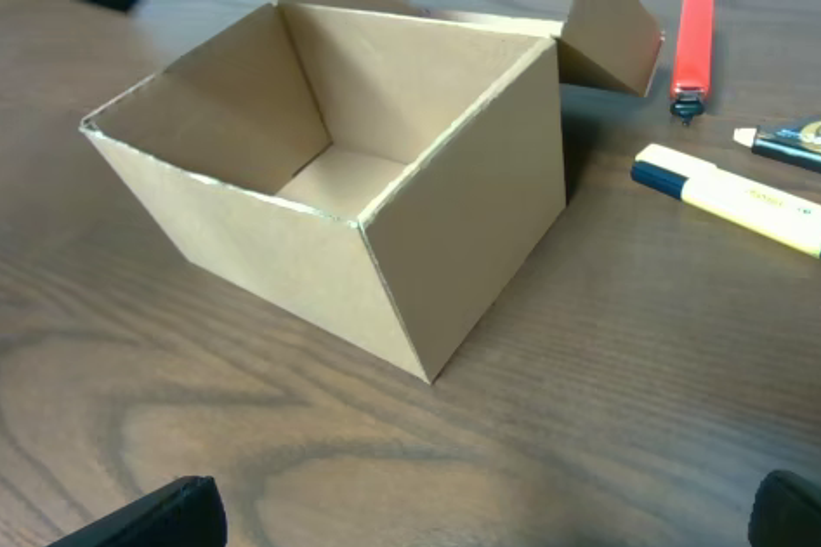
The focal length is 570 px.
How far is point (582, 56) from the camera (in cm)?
28.9
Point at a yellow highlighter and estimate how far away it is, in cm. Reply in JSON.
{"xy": [804, 224], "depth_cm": 26.6}
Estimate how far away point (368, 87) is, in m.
0.35
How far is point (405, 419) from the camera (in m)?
0.25
